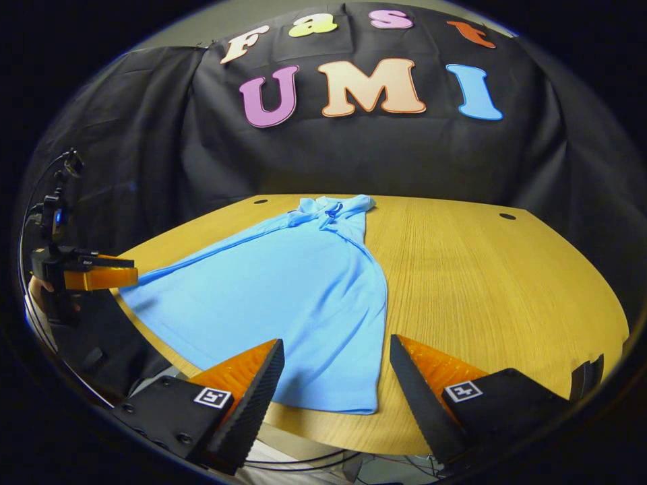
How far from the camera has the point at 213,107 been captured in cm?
72.7

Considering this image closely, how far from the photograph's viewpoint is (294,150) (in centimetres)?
75.3

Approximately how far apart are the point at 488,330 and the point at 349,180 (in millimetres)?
695

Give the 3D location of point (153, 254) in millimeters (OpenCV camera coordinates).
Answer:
(-423, 28, 408)

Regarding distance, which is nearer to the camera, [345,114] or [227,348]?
[227,348]

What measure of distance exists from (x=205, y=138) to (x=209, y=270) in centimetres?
91.5

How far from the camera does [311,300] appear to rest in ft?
0.770

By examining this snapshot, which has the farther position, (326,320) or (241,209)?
(241,209)

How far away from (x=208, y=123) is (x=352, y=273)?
1.065 metres

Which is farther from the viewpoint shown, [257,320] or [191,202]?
[191,202]

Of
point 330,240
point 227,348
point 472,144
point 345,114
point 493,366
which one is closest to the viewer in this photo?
point 493,366

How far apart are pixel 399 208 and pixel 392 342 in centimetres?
49.5

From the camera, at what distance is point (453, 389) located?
0.057m

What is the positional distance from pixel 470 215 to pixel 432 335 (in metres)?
0.463

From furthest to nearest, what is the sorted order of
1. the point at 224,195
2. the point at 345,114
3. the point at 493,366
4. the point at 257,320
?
1. the point at 224,195
2. the point at 345,114
3. the point at 257,320
4. the point at 493,366

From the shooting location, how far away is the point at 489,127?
1.449 feet

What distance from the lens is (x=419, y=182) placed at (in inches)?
25.60

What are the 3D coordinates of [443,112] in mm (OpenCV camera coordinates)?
(381, -491, 491)

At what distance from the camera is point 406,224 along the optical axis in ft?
1.434

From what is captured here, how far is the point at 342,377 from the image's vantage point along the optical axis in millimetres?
137

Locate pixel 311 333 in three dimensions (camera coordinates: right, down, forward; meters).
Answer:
(-0.012, 0.098, 0.188)

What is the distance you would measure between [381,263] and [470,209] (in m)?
0.443

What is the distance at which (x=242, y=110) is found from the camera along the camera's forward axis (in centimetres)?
70.9
